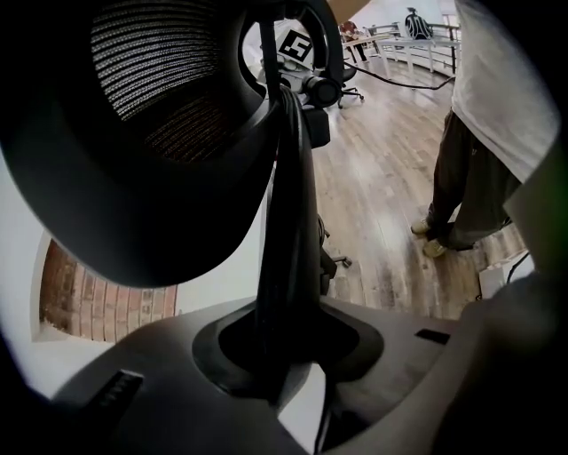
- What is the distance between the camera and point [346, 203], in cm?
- 111.9 cm
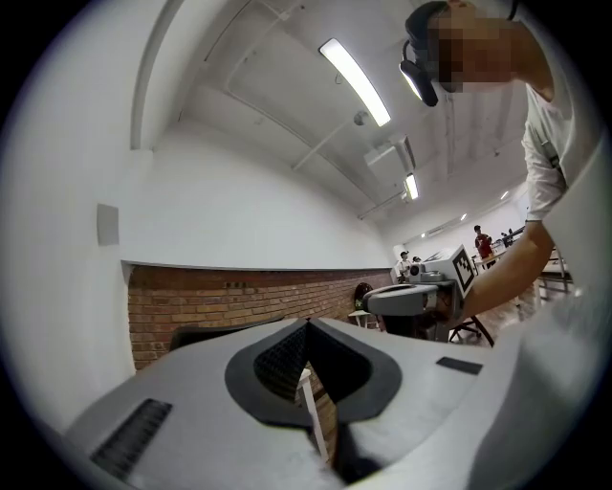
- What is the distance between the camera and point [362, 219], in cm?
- 403.4 cm
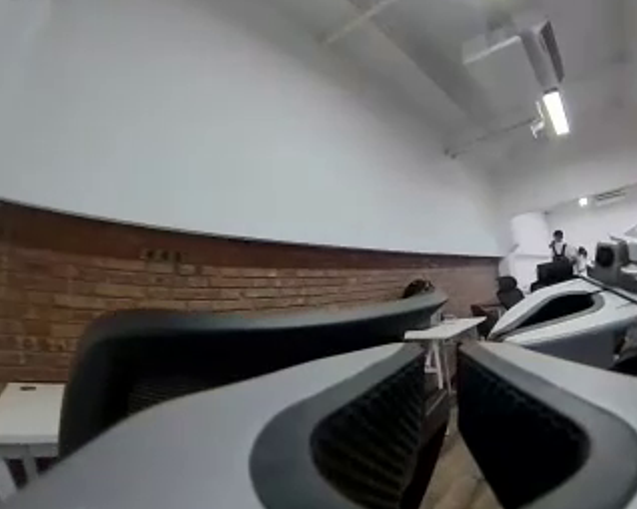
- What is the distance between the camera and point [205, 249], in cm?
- 179.7 cm
